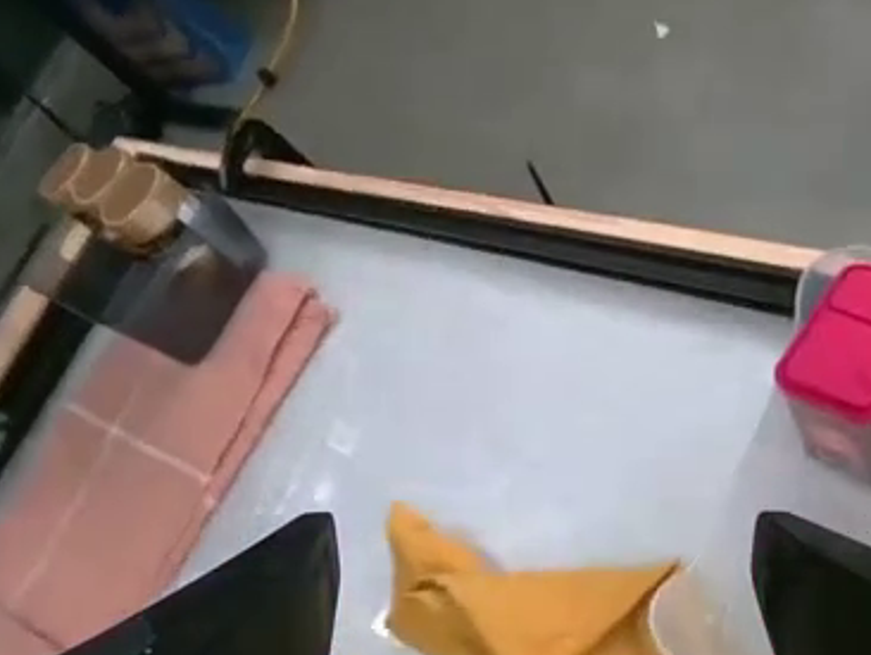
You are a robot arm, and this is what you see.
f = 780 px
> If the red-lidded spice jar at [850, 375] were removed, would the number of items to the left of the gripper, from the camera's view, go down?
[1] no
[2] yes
1
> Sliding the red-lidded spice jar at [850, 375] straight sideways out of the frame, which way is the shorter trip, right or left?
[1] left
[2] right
2
